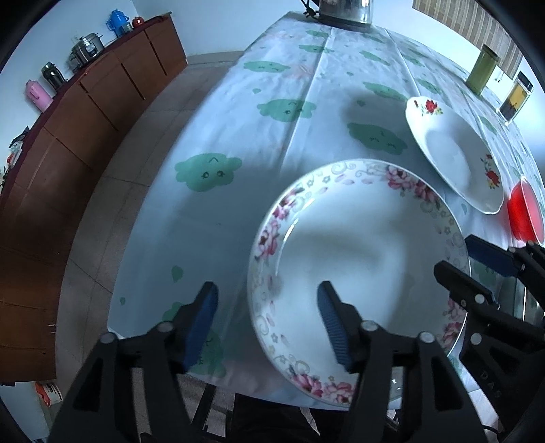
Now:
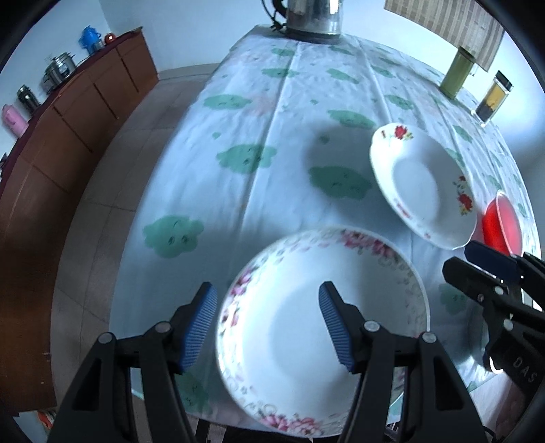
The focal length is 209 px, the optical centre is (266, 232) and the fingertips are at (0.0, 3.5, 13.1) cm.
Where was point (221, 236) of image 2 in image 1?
[260, 172]
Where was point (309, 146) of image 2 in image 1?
[347, 106]
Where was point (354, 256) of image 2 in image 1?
[396, 197]
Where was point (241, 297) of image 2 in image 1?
[282, 222]
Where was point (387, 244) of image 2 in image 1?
[429, 186]
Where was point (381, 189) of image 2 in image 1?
[418, 145]
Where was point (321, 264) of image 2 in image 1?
[365, 202]
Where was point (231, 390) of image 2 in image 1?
[260, 333]
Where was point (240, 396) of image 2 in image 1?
[270, 343]
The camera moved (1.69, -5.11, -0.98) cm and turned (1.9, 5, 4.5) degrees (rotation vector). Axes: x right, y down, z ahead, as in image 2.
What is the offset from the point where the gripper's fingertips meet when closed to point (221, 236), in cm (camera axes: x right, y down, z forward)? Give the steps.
Same point in image 1: (260, 172)
Lens distortion: small
Corrected for the turn = (260, 172) rotated by (-1.9, -5, -4.5) degrees = (237, 180)
Disparity in y = 180 − 236 = -56 px
Pixels from centre = 180 − 232 = -52 px
Depth = (focal length × move down − pixels from centre × move ahead) / disparity = (209 × (-5.11) − (-52) × (-0.98)) / (-56) = (-1067.99 − 50.96) / (-56) = -1118.95 / (-56) = 20.0 cm
Right of the camera = (x − centre x) × depth / focal length = (221 − 266) × 20.0 / 209 = -4.3 cm
Down from the camera = (y − centre y) × depth / focal length = (236 − 232) × 20.0 / 209 = 0.4 cm
Offset = (right, down, depth) − fingertips = (-4.3, 0.4, 20.0) − (0.0, 3.5, 13.1) = (-4.3, -3.1, 6.9) cm
Would closing now pinch that exact spot? no
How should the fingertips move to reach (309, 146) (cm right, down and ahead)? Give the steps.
Same point in image 1: (347, 106)
Lens distortion: too large to triangulate
Depth ≈ 22.9 cm
Right of the camera ≈ 5.1 cm
Down from the camera ≈ -10.3 cm
Offset = (right, down, depth) − fingertips = (5.1, -10.3, 22.9) − (0.0, 3.5, 13.1) = (5.1, -13.8, 9.8) cm
Would closing now pinch that exact spot? no
